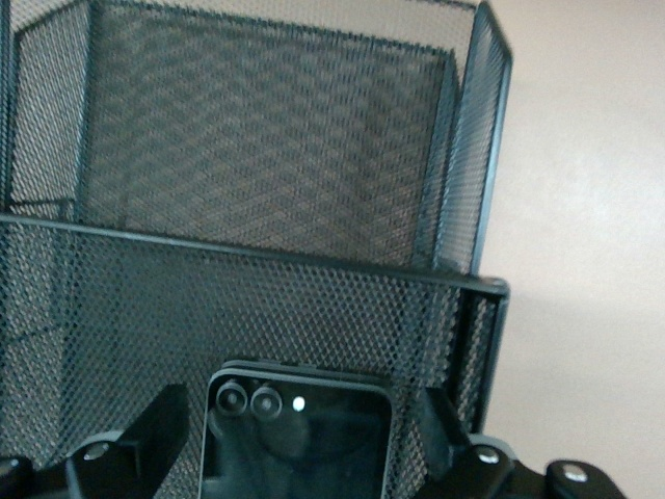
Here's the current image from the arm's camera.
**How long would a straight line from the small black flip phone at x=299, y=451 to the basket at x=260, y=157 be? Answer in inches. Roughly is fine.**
Around 8 inches.

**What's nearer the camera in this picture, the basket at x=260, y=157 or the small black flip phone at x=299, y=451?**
The small black flip phone is nearer the lens.

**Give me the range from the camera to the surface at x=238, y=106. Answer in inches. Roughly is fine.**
That's 11 inches.

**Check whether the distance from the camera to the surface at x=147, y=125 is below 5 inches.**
Nope

